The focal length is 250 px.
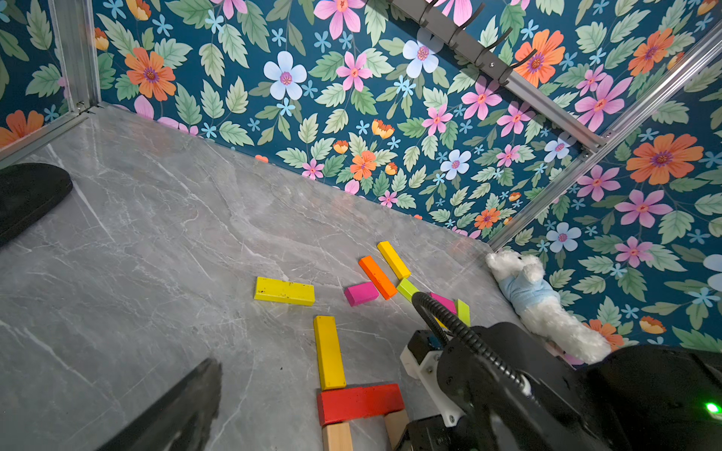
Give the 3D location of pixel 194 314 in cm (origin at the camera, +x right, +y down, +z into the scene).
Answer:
(-19.0, 10.1, 31.0)

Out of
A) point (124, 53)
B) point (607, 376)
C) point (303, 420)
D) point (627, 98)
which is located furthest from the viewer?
point (627, 98)

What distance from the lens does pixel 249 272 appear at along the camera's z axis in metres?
0.386

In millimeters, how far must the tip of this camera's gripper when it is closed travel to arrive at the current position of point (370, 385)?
302

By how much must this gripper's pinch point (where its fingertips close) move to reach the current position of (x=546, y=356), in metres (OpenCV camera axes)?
(0.138, 0.035, 0.081)

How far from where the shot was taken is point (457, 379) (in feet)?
0.555

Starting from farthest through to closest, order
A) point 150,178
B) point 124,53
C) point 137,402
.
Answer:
point 124,53 > point 150,178 > point 137,402

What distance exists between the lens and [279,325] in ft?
1.152

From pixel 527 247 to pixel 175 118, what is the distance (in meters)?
1.039

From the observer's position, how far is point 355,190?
0.723 meters

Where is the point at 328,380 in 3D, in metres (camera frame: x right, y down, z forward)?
(-0.026, 0.180, 0.316)

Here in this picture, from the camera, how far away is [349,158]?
662 millimetres

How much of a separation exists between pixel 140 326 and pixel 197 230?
0.153m

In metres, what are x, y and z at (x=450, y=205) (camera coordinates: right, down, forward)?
(0.318, -0.062, 0.792)

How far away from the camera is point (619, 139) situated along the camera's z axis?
2.180 feet

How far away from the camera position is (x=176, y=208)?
404 mm

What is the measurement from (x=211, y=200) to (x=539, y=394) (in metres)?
0.486

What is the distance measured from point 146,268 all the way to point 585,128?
966 millimetres

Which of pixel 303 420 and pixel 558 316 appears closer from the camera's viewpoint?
pixel 303 420

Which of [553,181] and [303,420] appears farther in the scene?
[553,181]

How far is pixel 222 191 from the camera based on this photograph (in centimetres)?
47.6

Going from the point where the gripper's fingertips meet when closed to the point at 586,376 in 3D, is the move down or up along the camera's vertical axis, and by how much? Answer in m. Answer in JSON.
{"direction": "down", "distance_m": 0.053}

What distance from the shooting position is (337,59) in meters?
0.527

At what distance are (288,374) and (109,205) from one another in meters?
0.335

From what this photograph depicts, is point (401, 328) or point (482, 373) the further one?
point (401, 328)

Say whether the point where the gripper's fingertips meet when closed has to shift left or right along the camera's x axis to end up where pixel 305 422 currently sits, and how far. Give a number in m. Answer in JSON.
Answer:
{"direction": "left", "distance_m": 0.050}

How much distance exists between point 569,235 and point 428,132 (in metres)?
0.505
